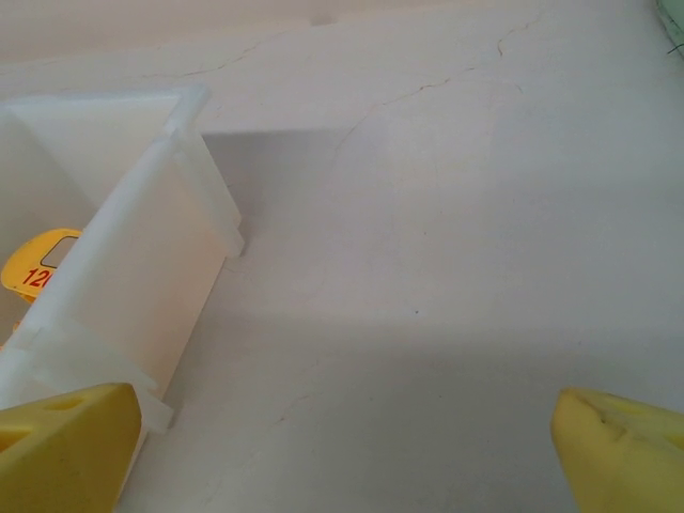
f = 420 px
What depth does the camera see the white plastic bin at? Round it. Roughly 0.16 meters.
